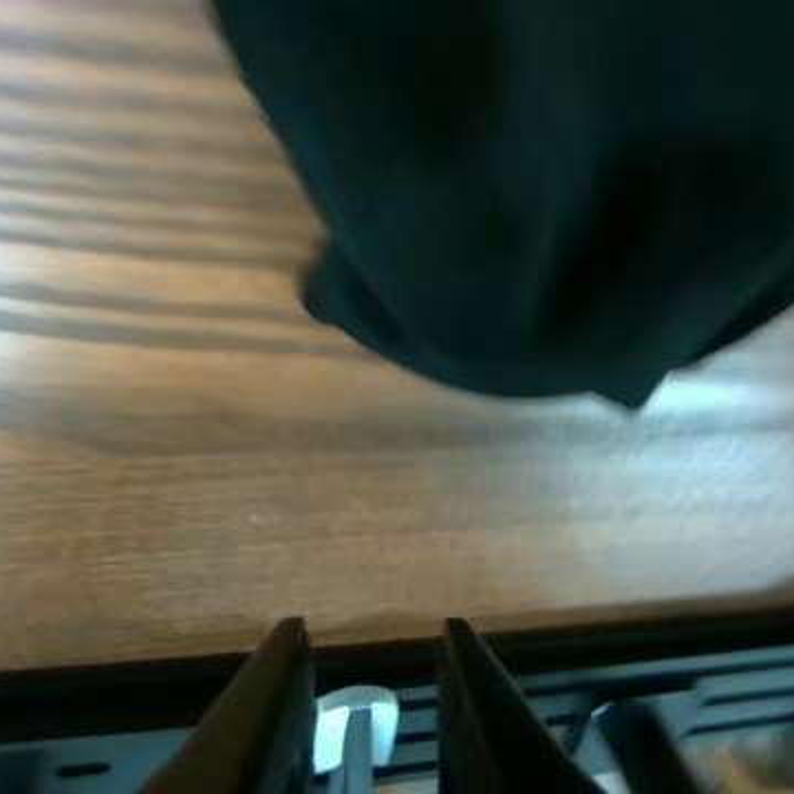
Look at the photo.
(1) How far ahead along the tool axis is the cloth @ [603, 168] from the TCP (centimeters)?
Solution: roughly 10.8 cm
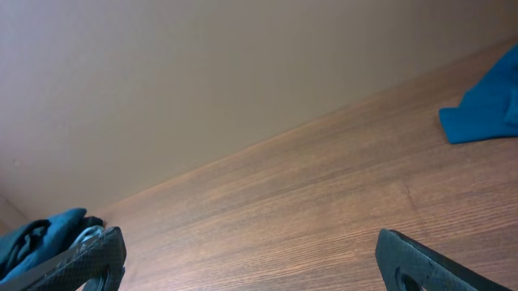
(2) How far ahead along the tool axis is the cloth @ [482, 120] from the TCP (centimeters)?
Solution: roughly 25.5 cm
